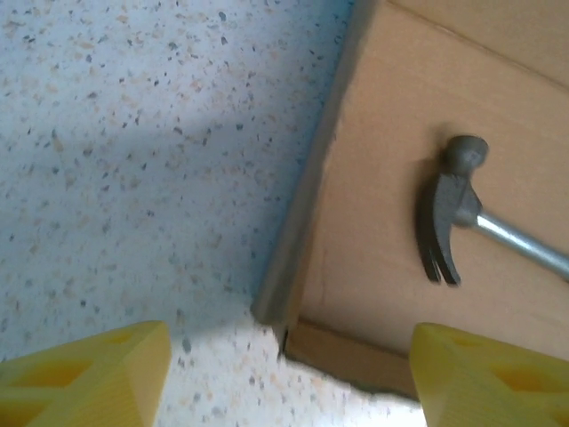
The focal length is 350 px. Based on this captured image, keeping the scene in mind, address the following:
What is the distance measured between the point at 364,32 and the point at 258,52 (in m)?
0.055

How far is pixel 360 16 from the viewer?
0.169 meters

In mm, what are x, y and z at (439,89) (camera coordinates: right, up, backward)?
(78, 62, -174)

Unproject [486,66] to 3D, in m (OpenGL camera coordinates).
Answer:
(0.107, 0.078, -0.182)

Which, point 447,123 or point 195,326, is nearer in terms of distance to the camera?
point 195,326

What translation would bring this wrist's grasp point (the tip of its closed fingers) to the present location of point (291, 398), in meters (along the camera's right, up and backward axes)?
(0.001, -0.041, -0.046)

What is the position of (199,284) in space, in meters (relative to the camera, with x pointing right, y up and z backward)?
(-0.034, -0.028, -0.138)

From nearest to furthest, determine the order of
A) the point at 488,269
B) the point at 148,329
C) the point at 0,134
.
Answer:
the point at 148,329
the point at 0,134
the point at 488,269

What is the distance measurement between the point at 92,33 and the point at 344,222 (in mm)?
132

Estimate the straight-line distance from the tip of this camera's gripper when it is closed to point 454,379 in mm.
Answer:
41

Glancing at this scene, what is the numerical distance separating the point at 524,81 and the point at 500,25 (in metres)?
0.033

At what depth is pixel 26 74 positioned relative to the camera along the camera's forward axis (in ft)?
0.440

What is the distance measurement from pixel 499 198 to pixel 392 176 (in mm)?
59

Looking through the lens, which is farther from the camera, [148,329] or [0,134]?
[0,134]

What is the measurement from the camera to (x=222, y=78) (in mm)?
151

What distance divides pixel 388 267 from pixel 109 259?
11.6cm

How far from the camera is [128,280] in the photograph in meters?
0.132

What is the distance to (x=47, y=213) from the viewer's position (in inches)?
5.09

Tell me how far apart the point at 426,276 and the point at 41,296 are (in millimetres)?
157

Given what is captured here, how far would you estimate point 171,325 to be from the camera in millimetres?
133

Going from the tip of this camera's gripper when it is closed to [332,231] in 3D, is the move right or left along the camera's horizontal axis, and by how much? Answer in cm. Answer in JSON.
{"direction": "right", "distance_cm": 2.0}

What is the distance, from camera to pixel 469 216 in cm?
14.7

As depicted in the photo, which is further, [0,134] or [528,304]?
[528,304]

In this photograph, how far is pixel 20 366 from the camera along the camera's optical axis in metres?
0.067

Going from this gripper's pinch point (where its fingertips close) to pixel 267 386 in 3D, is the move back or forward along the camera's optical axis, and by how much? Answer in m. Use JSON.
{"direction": "forward", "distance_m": 0.045}

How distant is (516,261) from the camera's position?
0.168m

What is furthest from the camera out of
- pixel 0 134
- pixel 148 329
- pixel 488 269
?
pixel 488 269
